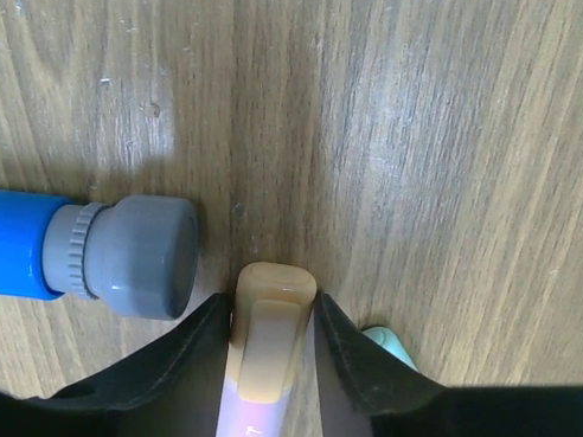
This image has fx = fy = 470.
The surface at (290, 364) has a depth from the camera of 142 mm.
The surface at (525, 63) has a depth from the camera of 121 mm.
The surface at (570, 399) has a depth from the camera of 33 mm.
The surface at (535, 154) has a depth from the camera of 132 mm.
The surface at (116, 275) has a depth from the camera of 109 mm.
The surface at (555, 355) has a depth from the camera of 165 mm.
